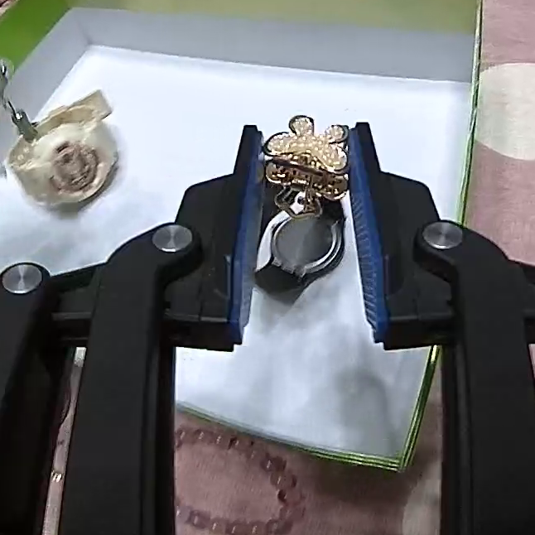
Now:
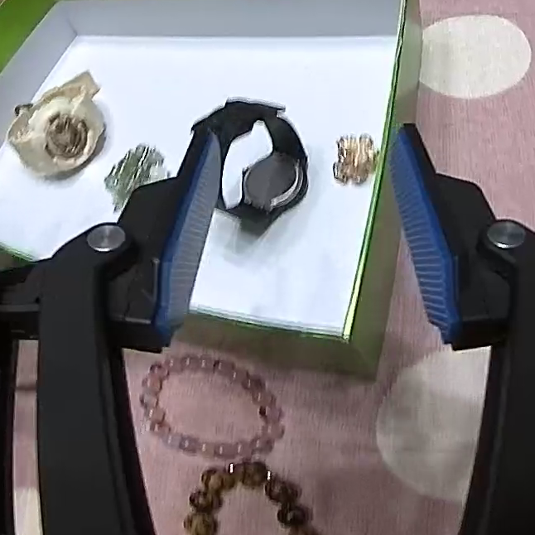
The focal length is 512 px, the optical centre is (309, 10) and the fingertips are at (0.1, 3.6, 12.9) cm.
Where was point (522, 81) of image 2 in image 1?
out of view
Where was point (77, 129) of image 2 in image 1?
[87, 160]
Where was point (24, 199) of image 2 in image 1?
[23, 231]
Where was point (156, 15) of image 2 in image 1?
[180, 32]
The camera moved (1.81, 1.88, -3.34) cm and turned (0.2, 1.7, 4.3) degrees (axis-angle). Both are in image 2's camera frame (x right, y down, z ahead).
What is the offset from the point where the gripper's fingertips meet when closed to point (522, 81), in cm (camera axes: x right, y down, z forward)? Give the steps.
Match in image 1: out of view, so can't triangulate
Depth ≈ 26.5 cm
Right of the camera ≈ 11.9 cm
Down from the camera ≈ 4.0 cm
Offset = (right, down, depth) − fingertips = (11.9, 4.0, 26.5) − (0.1, 3.6, 12.9) = (11.8, 0.4, 13.6) cm
Would closing now pinch that exact spot? no
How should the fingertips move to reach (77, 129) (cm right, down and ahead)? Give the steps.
Match in image 1: (87, 160)
Lens distortion: too large to triangulate
Depth ≈ 27.4 cm
Right of the camera ≈ -13.7 cm
Down from the camera ≈ 7.0 cm
Offset = (right, down, depth) − fingertips = (-13.7, 7.0, 27.4) − (0.1, 3.6, 12.9) = (-13.8, 3.4, 14.5) cm
Would closing now pinch that exact spot? no
